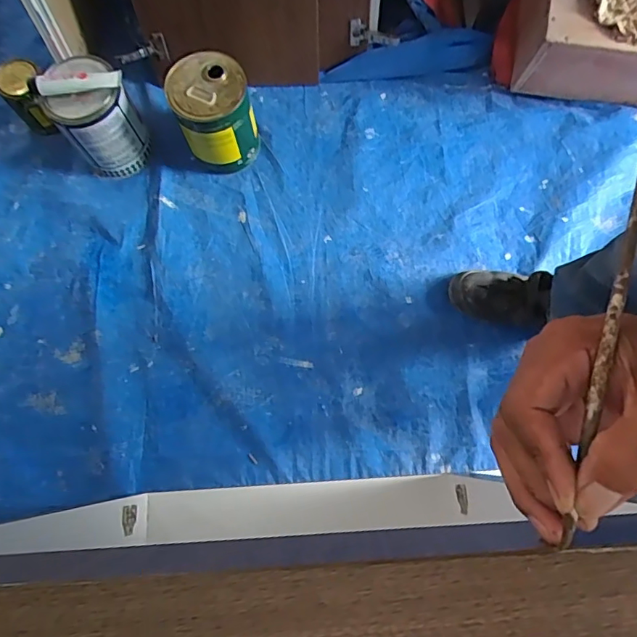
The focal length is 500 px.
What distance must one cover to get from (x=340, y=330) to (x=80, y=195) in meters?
0.665

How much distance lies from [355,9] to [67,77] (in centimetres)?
62.5

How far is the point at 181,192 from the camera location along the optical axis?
1.150m

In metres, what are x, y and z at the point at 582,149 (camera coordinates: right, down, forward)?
(0.600, -0.385, 1.137)

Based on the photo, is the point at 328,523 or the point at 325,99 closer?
the point at 328,523

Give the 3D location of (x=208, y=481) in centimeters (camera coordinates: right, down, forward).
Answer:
(-21.7, 32.2, 98.7)

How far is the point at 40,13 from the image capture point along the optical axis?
0.970 m

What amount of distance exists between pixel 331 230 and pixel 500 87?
548 mm

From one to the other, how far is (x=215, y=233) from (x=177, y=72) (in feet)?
1.071

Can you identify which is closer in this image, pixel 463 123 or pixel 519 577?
pixel 519 577

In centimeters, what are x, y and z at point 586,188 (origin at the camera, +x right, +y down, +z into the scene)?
(59.3, -28.8, 110.6)

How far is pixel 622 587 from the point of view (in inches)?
9.11

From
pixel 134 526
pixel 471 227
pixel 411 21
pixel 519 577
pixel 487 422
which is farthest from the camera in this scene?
pixel 411 21

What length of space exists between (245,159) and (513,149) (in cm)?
61.8

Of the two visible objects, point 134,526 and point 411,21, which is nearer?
point 134,526

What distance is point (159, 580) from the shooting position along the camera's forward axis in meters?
0.237

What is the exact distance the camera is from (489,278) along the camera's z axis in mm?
1027

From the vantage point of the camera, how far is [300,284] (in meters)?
1.086

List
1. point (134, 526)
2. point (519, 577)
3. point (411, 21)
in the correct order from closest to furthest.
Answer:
point (519, 577)
point (134, 526)
point (411, 21)

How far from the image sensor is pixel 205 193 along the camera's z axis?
1.144 m

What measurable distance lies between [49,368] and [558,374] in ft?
3.468

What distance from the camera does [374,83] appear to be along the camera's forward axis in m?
1.194

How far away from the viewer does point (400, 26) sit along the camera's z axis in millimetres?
1212
